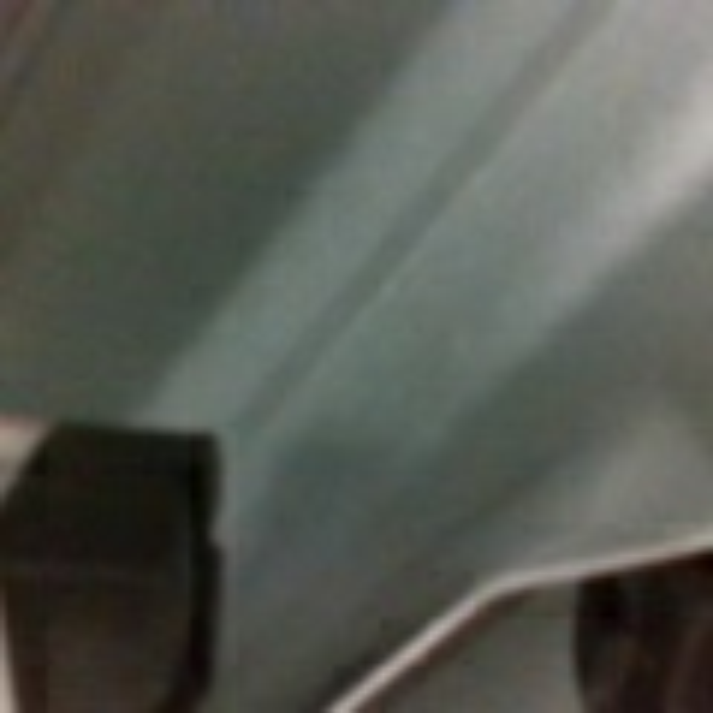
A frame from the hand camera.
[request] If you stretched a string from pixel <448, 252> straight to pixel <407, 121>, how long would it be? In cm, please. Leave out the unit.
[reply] 1.7
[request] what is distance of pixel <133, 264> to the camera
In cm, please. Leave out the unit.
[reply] 12.5
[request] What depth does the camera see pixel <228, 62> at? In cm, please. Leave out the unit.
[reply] 11.7
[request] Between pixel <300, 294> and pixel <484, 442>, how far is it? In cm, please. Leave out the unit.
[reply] 3.4
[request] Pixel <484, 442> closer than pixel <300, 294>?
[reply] Yes
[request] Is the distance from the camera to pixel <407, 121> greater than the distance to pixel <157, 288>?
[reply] No
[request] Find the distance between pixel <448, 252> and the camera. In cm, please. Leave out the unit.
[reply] 7.9
